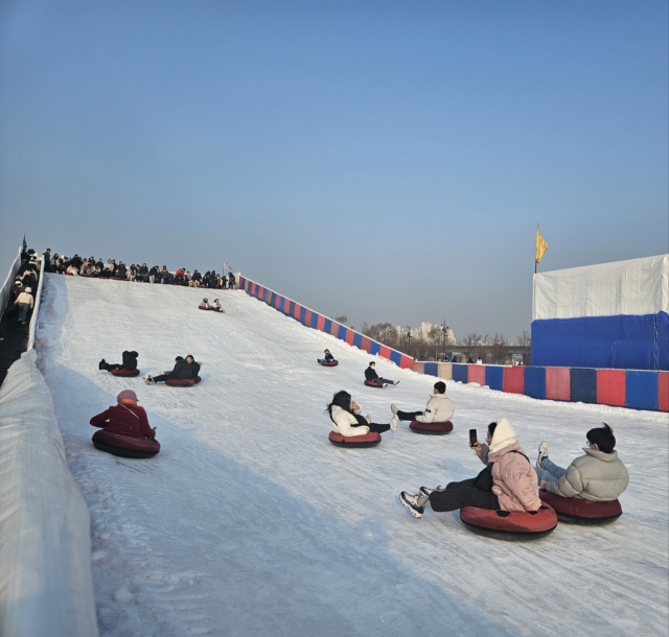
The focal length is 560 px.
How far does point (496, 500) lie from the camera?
4668 millimetres

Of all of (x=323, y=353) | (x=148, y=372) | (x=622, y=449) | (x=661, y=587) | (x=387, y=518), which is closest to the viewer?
(x=661, y=587)

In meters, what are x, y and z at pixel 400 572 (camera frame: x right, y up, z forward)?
(0.46, -1.76, 3.90)

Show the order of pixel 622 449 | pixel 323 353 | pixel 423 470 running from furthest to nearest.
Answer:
1. pixel 323 353
2. pixel 622 449
3. pixel 423 470

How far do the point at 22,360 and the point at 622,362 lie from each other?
14256 millimetres

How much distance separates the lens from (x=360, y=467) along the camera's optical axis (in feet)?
23.0

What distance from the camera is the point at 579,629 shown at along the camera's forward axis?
10.8 ft

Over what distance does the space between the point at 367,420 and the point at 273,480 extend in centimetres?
242

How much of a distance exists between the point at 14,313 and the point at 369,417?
1331 cm

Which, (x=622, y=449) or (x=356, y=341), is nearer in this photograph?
(x=622, y=449)

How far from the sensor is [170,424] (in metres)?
9.05

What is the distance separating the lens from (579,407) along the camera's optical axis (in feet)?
43.5

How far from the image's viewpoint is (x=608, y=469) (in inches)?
193

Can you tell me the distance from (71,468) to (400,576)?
354 cm

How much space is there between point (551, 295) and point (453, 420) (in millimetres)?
8330

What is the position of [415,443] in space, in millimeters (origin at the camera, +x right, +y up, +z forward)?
(1251, -1930, 8703)

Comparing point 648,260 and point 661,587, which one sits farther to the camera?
point 648,260

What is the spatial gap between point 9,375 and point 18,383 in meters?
1.82

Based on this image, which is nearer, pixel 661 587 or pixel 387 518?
pixel 661 587

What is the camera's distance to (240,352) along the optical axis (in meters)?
18.1

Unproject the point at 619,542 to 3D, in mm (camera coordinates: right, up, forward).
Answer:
(2433, -1915, 4812)

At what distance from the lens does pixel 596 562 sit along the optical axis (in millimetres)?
4320

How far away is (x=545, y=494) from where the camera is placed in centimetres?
525
